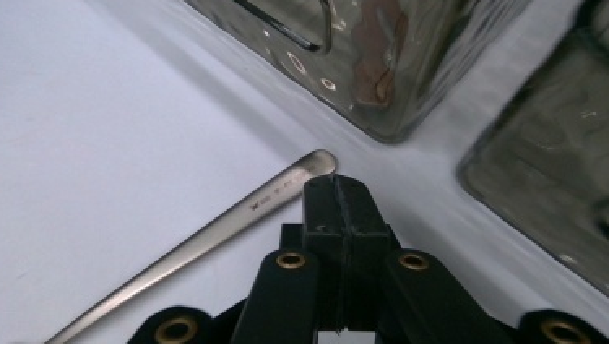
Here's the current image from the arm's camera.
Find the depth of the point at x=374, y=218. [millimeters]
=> 79 millimeters
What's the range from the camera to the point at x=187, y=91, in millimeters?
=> 164 millimeters
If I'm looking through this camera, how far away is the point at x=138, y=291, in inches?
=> 5.1 inches
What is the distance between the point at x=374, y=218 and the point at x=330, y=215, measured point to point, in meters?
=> 0.010 meters
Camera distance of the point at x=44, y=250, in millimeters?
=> 140 millimeters
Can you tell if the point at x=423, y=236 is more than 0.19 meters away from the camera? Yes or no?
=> no
